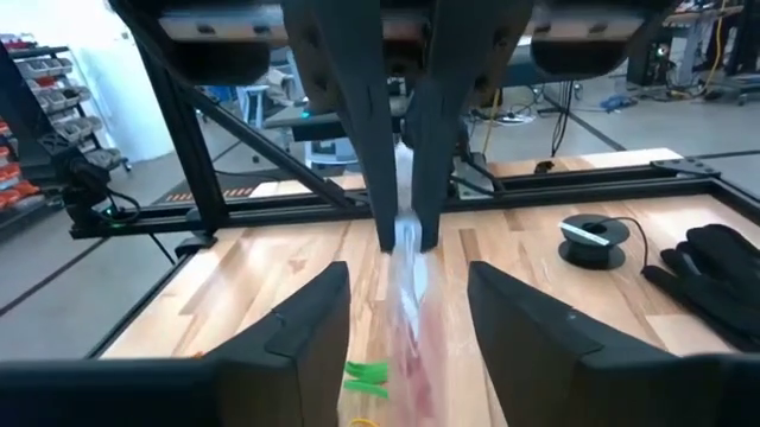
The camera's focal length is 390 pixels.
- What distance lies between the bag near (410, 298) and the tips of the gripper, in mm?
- 9 mm
